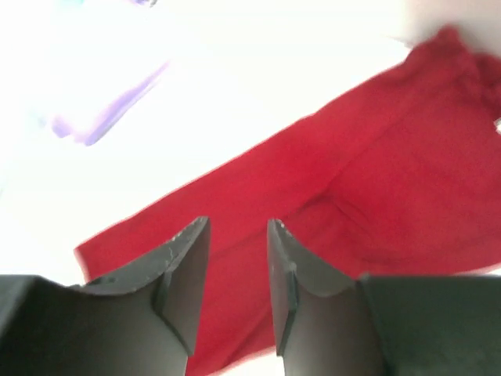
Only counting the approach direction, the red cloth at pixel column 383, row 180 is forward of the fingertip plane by 16.2 centimeters.
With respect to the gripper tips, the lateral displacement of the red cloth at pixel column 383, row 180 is 16.5 centimeters right.
